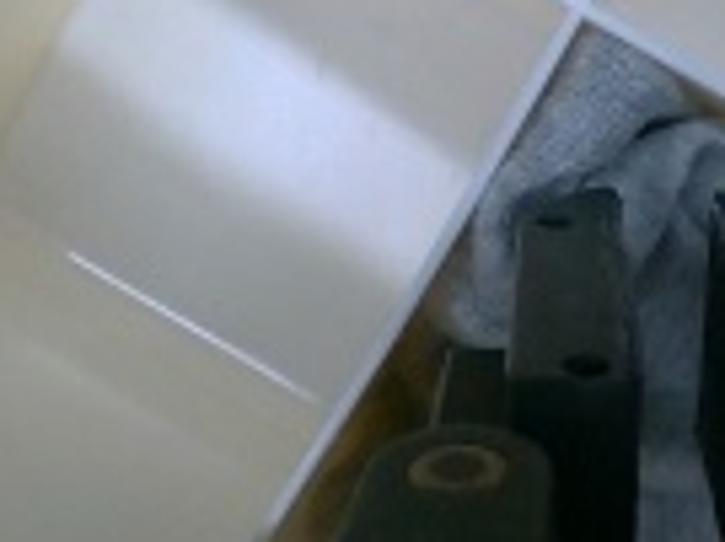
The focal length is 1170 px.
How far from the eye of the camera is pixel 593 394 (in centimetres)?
7.5

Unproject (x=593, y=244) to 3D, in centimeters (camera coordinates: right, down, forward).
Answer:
(1.8, -0.2, 8.9)

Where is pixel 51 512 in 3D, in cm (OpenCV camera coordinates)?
(-2.8, 2.2, 11.5)

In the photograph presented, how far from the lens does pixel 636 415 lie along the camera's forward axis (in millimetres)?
75

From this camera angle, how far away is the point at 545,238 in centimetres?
9.0

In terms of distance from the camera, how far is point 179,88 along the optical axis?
15.5 cm

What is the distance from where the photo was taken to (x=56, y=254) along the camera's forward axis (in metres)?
0.16

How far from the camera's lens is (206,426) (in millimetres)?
147

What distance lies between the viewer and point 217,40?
153 millimetres

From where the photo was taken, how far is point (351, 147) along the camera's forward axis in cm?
15.2

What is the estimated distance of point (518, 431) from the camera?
77 mm
